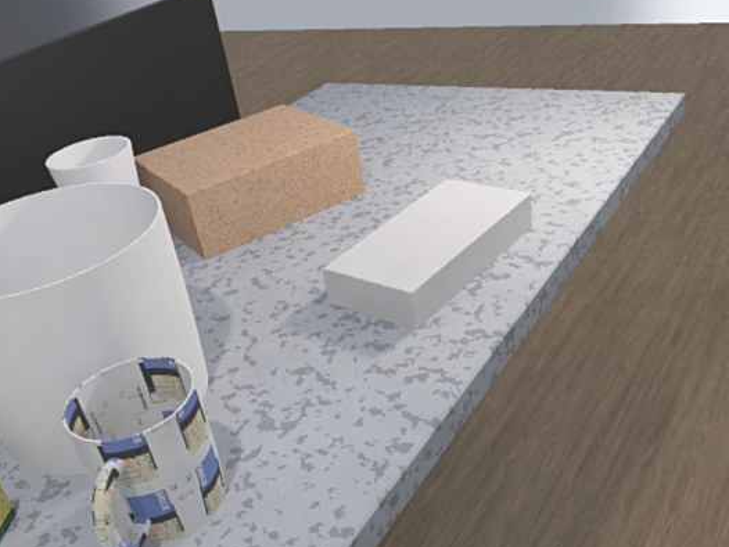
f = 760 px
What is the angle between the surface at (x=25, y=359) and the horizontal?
Roughly 89°
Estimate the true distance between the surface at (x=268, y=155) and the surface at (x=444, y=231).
Roughly 224 mm
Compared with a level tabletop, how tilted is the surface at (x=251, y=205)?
Roughly 90°
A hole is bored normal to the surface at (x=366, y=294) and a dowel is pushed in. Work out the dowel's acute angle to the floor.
Roughly 0°
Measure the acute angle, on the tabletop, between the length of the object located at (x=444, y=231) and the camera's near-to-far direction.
Roughly 43°
